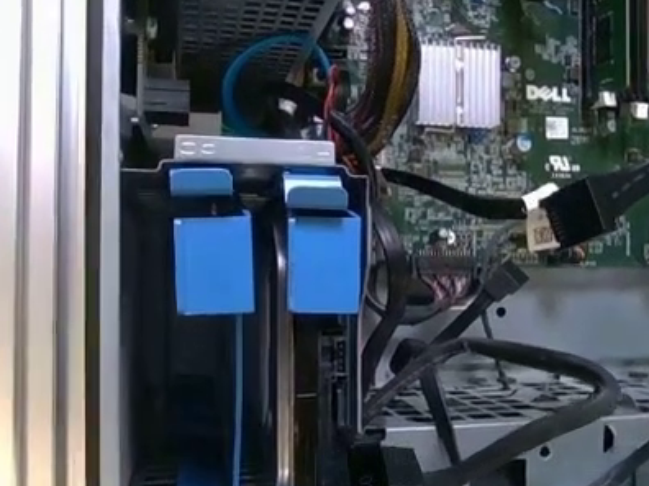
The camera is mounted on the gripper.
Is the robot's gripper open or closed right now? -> Can't tell; no gripper is clearly visible.
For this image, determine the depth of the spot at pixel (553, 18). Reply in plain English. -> The image puts the spot at pixel (553, 18) at a depth of 348 millimetres.
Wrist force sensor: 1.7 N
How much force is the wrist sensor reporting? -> The wrist sensor is reporting 1.7 N.
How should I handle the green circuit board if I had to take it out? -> Hold it by the edges, with power off.
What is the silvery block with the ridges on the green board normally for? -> It draws heat away from a chip so that it stays cool.
